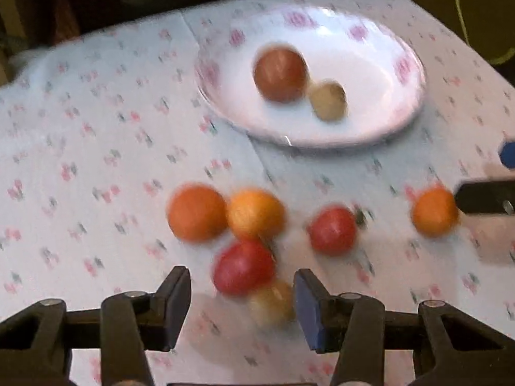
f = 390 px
Where should a robot be, left or right of the white floral-rimmed china plate at (351, 50), to push it away from the side edge of the picture it's nearest? Answer: right
Which direction of camera yaw, left or right, would take the cherry-print cloth at (49, 176) farther from the middle of the image? Answer: right
Which way should a virtual pan shift the view, right or left, so that the white floral-rimmed china plate at (351, 50) drifts toward the edge? Answer: left
